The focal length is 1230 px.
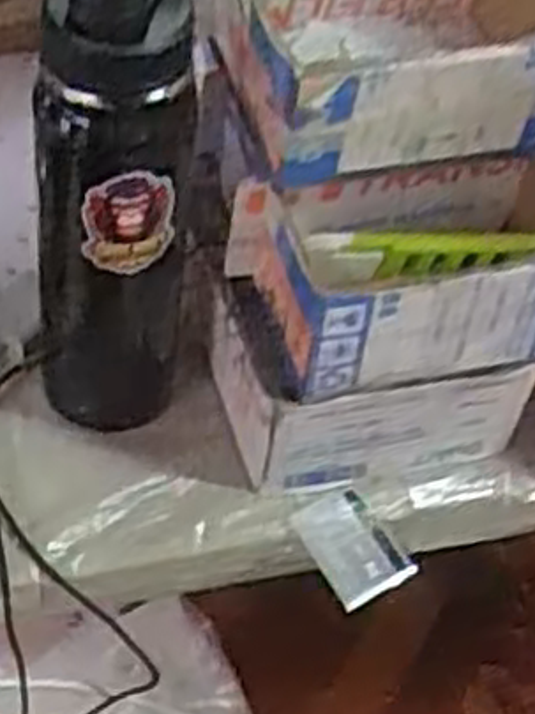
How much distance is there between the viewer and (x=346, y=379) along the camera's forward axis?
64.5cm

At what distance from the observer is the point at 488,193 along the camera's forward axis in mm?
714

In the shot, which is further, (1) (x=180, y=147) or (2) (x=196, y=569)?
(2) (x=196, y=569)

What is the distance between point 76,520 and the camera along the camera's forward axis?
67.8 centimetres

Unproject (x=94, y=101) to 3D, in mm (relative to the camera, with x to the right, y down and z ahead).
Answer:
(-78, -113, 566)

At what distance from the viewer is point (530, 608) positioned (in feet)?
4.973

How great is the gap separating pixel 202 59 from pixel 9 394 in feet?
0.742

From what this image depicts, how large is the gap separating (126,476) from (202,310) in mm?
123

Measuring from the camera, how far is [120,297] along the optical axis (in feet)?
2.341

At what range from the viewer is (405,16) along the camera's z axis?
2.351 feet

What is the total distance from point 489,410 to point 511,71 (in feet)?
0.621

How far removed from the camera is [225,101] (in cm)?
70.6

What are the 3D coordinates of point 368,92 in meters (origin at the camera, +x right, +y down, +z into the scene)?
(0.044, -0.117, 0.588)

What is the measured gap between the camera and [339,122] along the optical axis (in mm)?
601

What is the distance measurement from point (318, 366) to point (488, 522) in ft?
0.563

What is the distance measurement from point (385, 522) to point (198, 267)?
0.605 ft

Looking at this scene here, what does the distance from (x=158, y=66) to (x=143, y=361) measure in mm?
249

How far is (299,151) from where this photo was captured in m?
0.612

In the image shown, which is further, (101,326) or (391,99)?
(101,326)

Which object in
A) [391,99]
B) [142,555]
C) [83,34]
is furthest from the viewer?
[142,555]

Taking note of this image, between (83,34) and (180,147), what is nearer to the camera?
(83,34)

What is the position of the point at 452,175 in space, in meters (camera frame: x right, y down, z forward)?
(0.096, -0.094, 0.690)

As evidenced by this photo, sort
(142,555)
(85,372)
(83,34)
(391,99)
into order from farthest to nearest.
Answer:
1. (85,372)
2. (142,555)
3. (391,99)
4. (83,34)
